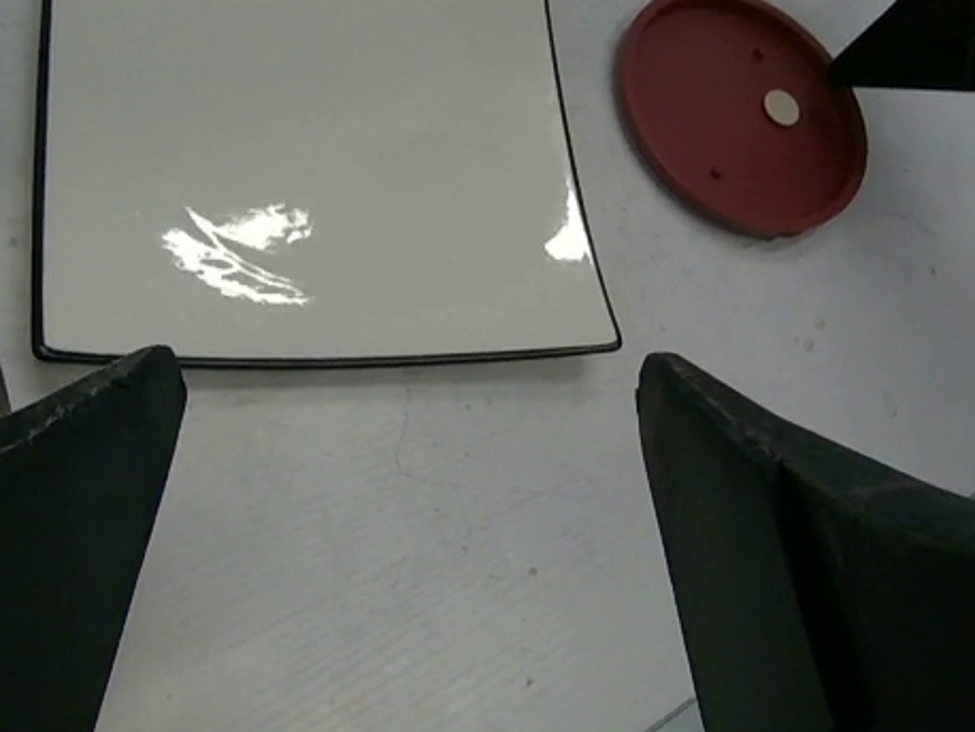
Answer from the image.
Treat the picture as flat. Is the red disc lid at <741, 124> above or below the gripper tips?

In the picture, the red disc lid at <741, 124> is above the gripper tips.

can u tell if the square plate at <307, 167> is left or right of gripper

The square plate at <307, 167>? left.

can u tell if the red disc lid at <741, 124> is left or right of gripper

The red disc lid at <741, 124>? right.

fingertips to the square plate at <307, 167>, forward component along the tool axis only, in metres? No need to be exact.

About 0.15 metres along the axis.

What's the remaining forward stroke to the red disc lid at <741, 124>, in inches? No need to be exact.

I'd say 10 inches.

